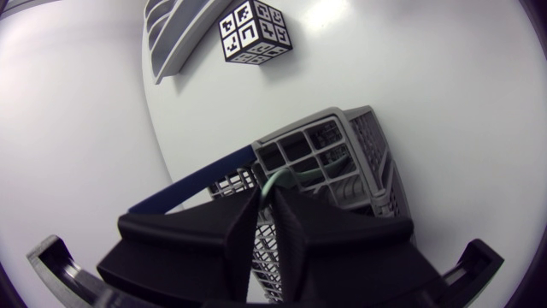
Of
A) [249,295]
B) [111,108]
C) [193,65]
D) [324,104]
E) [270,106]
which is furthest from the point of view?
[111,108]

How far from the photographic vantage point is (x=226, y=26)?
203 millimetres

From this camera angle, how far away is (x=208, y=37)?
31.3 cm

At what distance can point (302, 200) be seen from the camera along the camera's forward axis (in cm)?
7.4

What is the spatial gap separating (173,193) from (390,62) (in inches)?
8.49

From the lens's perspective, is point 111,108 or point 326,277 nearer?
point 326,277

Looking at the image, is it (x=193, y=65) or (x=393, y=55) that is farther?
(x=193, y=65)

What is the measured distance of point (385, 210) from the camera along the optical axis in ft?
0.27

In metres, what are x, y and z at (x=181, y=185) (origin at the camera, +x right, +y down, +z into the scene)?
(-0.047, 0.026, 0.100)

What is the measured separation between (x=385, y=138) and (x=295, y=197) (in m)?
0.15

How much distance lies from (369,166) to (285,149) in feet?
0.16

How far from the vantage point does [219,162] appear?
0.386 ft

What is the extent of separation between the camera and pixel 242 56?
21.2cm

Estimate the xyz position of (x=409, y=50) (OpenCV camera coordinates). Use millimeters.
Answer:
(144, -88, 138)

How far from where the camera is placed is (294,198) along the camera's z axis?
3.04 inches

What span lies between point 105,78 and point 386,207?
2.715 feet

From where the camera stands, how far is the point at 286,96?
9.55 inches
